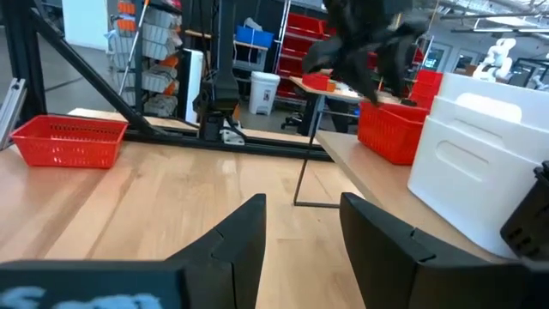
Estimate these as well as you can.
How far is the white basket located at column 472, row 179 displaced sideways from the gripper fingers in inches?
Answer: right: 5.7
How far sideways must you move the gripper to be aligned with the black basket located at column 525, row 230 in inches?
Answer: right: 6.0
find the forward offset of the white basket located at column 472, row 179 from the fingertips along the gripper's axis
Use inches. Number only.
Answer: 4.0
How far does the hand need to go straight ahead to be even with the black basket located at column 525, row 230 in inches? Number only.
Answer: 2.2
